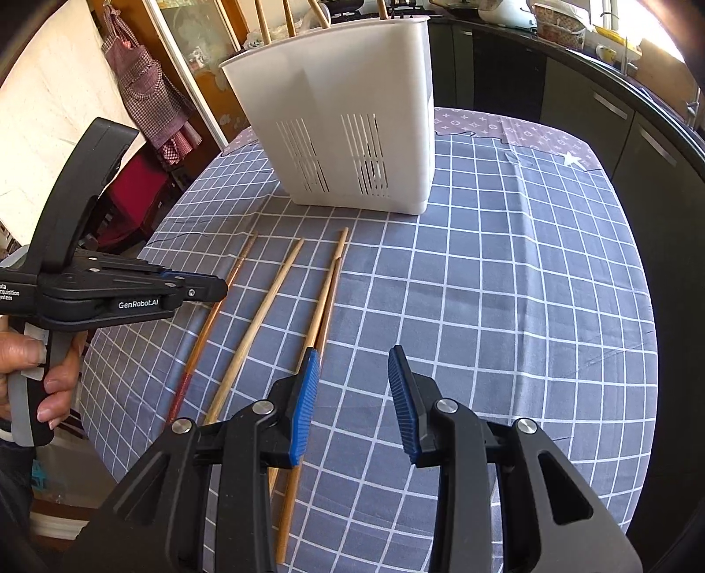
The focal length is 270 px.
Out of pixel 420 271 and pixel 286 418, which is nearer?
pixel 286 418

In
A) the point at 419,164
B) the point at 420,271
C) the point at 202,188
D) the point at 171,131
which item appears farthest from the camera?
the point at 171,131

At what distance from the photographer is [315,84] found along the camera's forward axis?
0.13 metres

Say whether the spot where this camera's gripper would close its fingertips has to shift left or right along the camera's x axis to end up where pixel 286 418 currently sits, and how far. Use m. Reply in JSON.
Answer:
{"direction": "left", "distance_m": 0.020}

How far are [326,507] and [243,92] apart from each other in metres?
0.28

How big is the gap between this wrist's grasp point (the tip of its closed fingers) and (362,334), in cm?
5.0

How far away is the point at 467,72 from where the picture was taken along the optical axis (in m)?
1.04

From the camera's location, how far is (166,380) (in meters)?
0.19

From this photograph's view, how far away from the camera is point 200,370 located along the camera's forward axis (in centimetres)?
18.9

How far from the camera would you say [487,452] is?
0.06m

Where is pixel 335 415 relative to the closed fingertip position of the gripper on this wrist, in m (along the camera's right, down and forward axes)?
(-0.010, 0.040, 0.025)

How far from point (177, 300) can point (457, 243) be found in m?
0.20

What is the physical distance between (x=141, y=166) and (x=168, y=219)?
1.08 m

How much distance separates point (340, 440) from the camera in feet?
0.48

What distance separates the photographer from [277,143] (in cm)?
18.8

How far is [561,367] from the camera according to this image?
5.23 inches

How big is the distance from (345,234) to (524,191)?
17.8 centimetres

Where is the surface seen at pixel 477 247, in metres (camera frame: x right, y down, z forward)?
(0.098, -0.033, 0.191)

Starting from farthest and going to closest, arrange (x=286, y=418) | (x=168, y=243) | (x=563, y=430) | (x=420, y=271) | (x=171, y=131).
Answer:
(x=171, y=131) → (x=168, y=243) → (x=420, y=271) → (x=563, y=430) → (x=286, y=418)

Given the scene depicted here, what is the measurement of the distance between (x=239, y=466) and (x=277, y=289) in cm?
16.5

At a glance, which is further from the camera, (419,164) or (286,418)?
(419,164)

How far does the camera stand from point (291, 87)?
5.40 inches

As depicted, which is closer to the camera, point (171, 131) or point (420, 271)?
point (420, 271)

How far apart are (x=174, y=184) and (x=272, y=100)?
4.974 feet

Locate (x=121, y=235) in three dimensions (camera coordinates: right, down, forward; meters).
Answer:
(-1.122, -0.274, 0.962)

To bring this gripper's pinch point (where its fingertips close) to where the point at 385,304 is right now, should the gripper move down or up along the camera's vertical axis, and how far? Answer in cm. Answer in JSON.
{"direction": "up", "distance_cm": 2.7}

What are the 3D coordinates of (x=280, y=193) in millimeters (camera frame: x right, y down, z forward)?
(-76, -105, 276)
